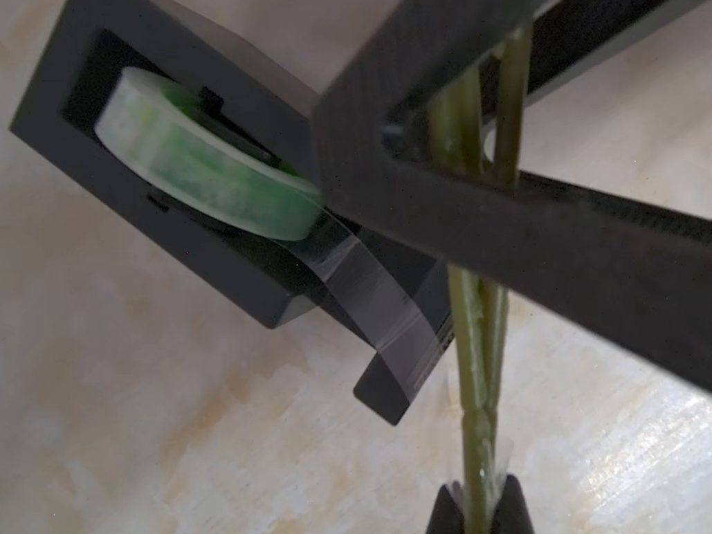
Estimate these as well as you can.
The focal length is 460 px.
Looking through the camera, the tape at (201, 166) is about 0.10 m away.
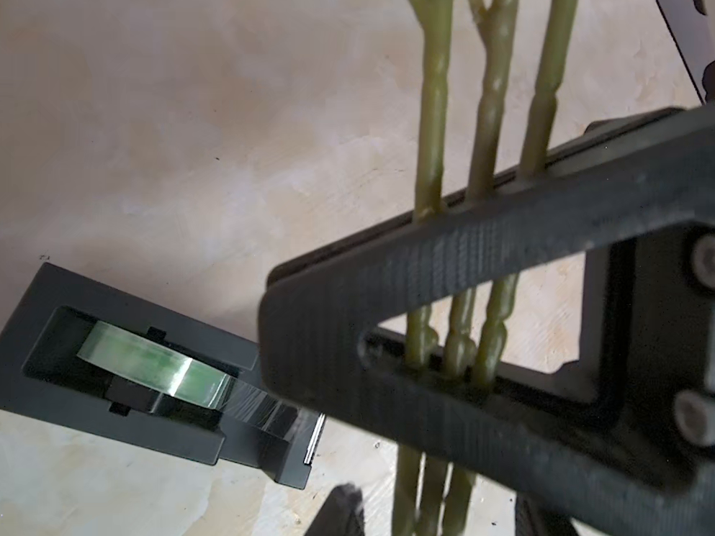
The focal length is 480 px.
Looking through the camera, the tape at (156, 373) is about 0.17 m away.
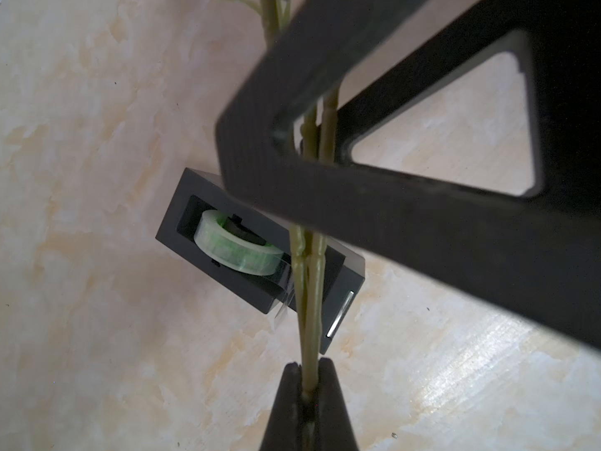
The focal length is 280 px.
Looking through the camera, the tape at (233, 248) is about 0.14 m away.
